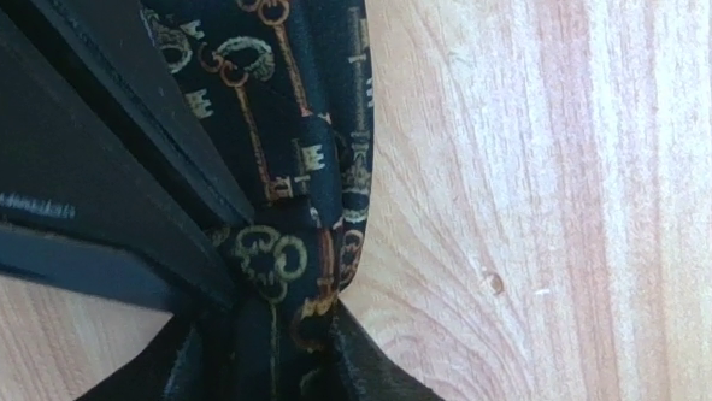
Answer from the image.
(1) Is the surface at (231, 152) less than 300 millimetres away from where the picture was taken? Answer yes or no.
Solution: Yes.
(2) Please tell me the depth of the surface at (30, 363) as seen from the camera. In millimeters, please.
Solution: Approximately 154 millimetres.
(3) Depth reading at the surface at (553, 63) (millimeters)?
Solution: Approximately 138 millimetres.
(4) The surface at (624, 137) — depth (millimeters)?
Solution: Approximately 143 millimetres.
(5) For this image, determine the depth of the surface at (468, 99). In millimeters, please.
Solution: Approximately 140 millimetres.
(6) how far is the surface at (30, 363) from the surface at (231, 152) in real life
In millimeters, please.
Solution: Approximately 68 millimetres.
(7) How much distance separates the camera from the surface at (664, 335) (millimeters)?
Solution: Approximately 157 millimetres.
